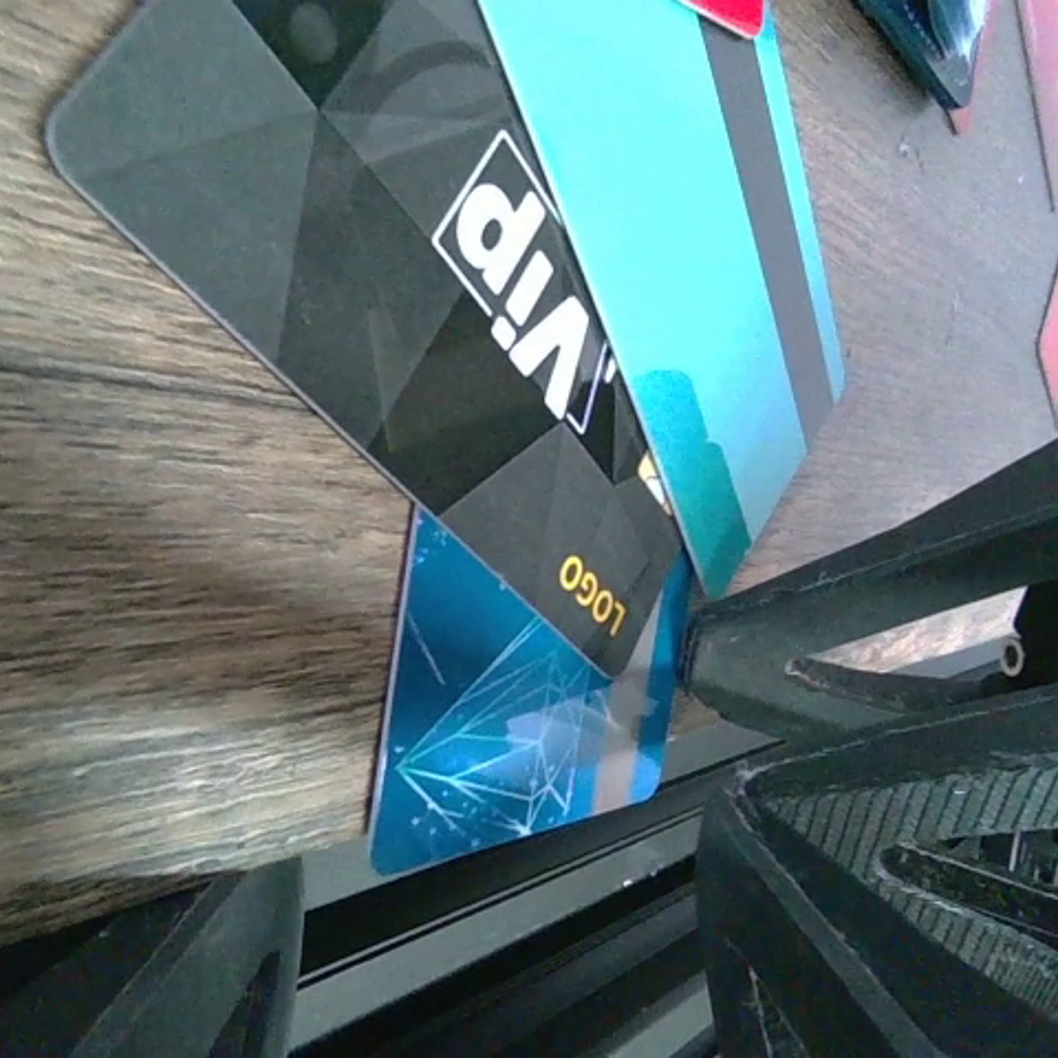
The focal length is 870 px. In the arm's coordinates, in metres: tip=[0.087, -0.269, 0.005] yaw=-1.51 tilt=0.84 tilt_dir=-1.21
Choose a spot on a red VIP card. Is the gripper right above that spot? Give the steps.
Red VIP card: at (1056, 34)
Spot straight below the gripper: (479, 839)
Gap right in the picture ≈ 0.206 m
Gap up in the picture ≈ 0.131 m
Picture right, in the arm's axes = (cos(yaw), sin(yaw)) = (cos(-1.51), sin(-1.51)) = (0.061, -0.998)
Picture up, in the arm's axes = (-sin(yaw), cos(yaw)) = (0.998, 0.061)
Move = gap right * picture right + gap up * picture up = 0.206 * (0.061, -0.998) + 0.131 * (0.998, 0.061) = (0.143, -0.198) m
New position = tip + move = (0.087, -0.269) + (0.143, -0.198) = (0.230, -0.467) m
Length of the move = sqrt(0.143^2 + (-0.198)^2) = 0.244 m
Lined up (within 0.02 m)? 0.244 >= 0.02, so no
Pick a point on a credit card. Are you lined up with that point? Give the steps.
Credit card: at (322, 166)
Spot straight below the gripper: (479, 839)
Gap right in the picture ≈ -0.018 m
Gap up in the picture ≈ 0.068 m
Picture right, in the arm's axes = (cos(yaw), sin(yaw)) = (cos(-1.51), sin(-1.51)) = (0.061, -0.998)
Picture up, in the arm's axes = (-sin(yaw), cos(yaw)) = (0.998, 0.061)
Move = gap right * picture right + gap up * picture up = -0.018 * (0.061, -0.998) + 0.068 * (0.998, 0.061) = (0.067, 0.022) m
New position = tip + move = (0.087, -0.269) + (0.067, 0.022) = (0.154, -0.247) m
Length of the move = sqrt(0.067^2 + 0.022^2) = 0.071 m
Lined up (within 0.02 m)? 0.071 >= 0.02, so no
